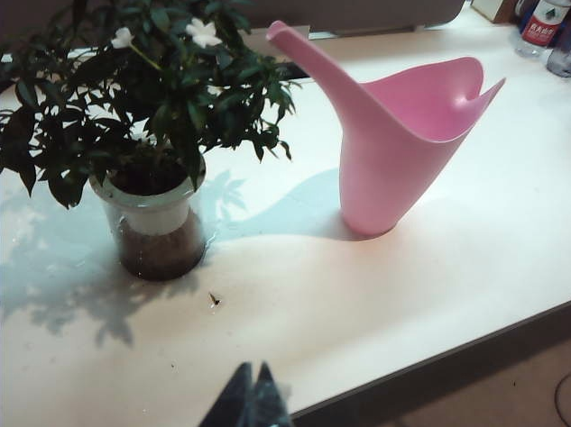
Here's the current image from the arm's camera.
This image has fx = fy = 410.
Looking through the camera, the spot at (x=400, y=224) is about 58.9 centimeters away.
Going straight from the spot at (x=400, y=224) to the spot at (x=470, y=271) covers 11.1 centimeters.
The spot at (x=107, y=197) lies at roughly 38.6 centimeters from the camera.
The spot at (x=470, y=271) sits 54.6 centimeters from the camera.
As the crow flies, the spot at (x=86, y=358) to the spot at (x=196, y=201) is 19.8 centimeters.
